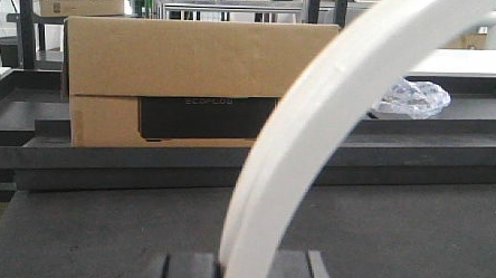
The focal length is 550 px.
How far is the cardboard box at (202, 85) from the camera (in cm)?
93.9
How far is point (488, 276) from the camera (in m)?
0.755
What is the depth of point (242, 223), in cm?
8.5
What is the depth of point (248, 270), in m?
0.085
